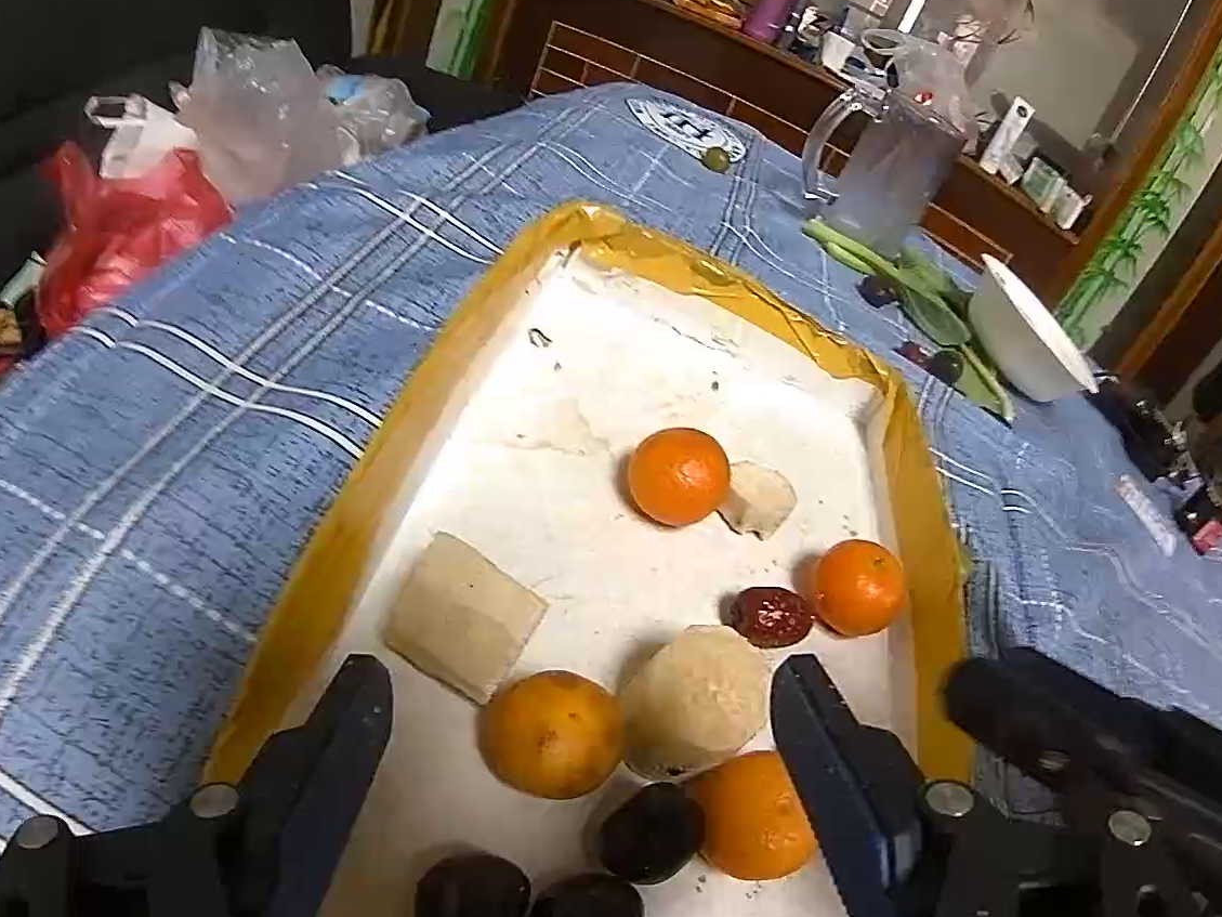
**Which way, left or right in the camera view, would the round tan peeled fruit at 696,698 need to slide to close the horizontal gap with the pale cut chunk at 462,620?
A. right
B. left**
B. left

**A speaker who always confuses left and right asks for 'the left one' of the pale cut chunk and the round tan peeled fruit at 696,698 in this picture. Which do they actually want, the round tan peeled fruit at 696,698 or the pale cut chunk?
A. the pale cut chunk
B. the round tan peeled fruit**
B. the round tan peeled fruit

